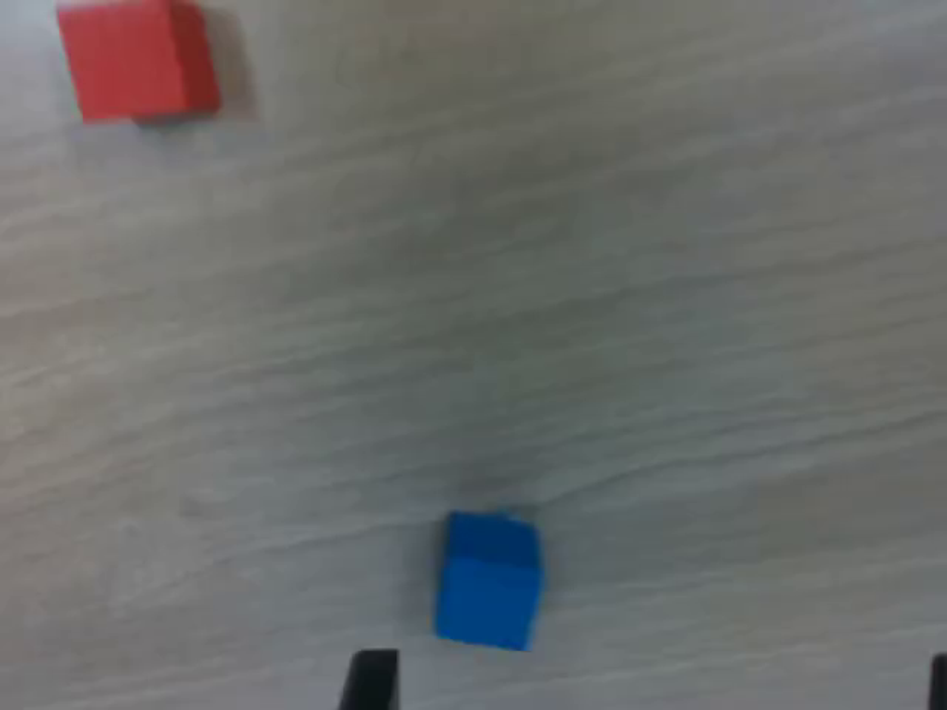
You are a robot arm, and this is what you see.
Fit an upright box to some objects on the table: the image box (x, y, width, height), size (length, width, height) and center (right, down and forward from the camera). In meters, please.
1. blue cube: [435, 512, 108, 139]; [0.026, 0.024, 0.030]; [0.004, 0.060, 0.249] m

